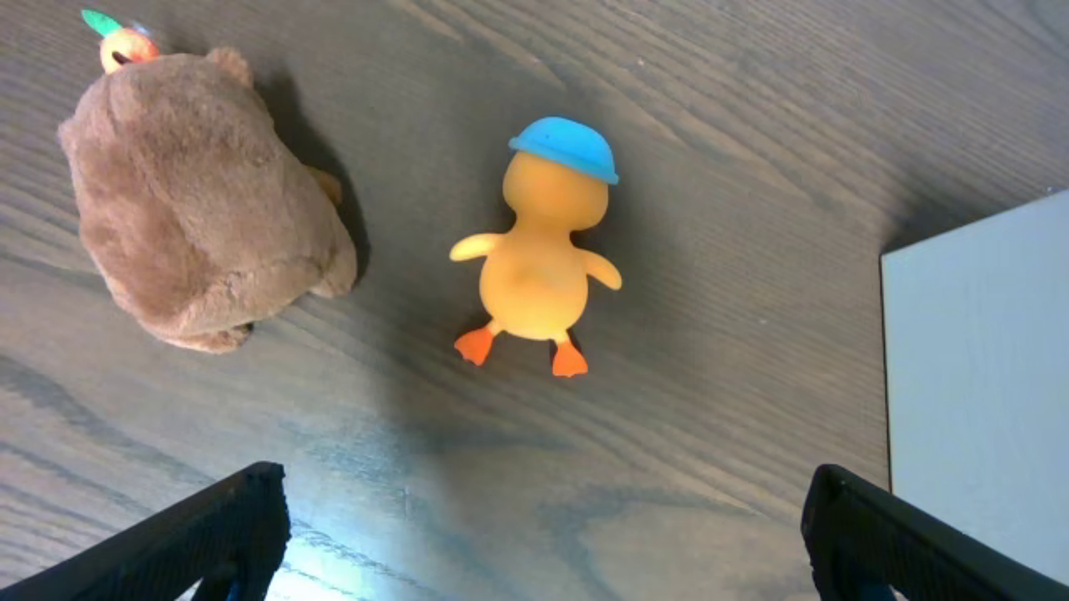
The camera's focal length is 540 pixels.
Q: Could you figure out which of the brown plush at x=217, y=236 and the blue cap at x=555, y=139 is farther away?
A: the blue cap
